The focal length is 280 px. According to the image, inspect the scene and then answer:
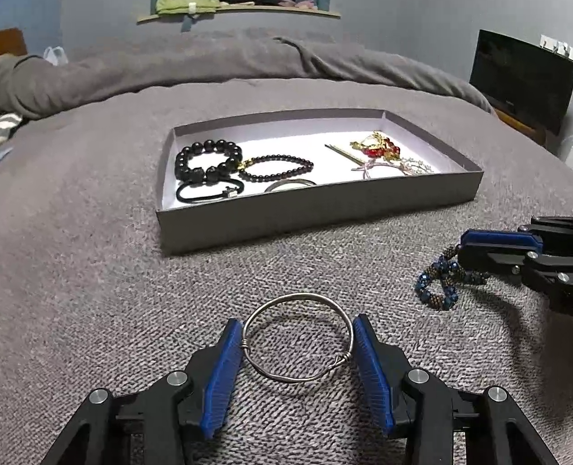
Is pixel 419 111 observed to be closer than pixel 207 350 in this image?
No

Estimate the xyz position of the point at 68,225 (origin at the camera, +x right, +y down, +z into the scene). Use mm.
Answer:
(-204, -12, 201)

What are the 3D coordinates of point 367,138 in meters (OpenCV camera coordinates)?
(0.100, -0.121, 0.330)

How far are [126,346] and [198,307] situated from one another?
46mm

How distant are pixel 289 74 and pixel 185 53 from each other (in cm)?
30.6

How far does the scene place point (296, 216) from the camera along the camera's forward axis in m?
0.186

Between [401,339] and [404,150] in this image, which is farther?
[404,150]

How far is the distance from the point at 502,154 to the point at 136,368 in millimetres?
575

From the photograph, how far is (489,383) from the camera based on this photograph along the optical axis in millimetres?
102

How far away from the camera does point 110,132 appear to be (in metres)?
0.386

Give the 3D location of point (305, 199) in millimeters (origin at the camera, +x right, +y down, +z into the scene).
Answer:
(12, -22, 179)

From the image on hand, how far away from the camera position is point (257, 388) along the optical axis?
0.353 feet

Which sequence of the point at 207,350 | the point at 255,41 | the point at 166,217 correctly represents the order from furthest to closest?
1. the point at 255,41
2. the point at 166,217
3. the point at 207,350

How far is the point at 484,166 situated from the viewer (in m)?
0.317

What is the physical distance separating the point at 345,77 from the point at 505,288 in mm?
735

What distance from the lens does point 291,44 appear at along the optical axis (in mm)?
680

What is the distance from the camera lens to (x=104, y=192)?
0.241m

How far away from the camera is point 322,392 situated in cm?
10.7

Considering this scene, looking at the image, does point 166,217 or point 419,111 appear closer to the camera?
point 166,217

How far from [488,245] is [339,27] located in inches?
99.46

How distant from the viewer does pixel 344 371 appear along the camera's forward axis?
0.114m

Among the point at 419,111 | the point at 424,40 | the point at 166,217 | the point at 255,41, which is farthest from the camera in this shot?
the point at 424,40

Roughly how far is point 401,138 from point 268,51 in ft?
1.778
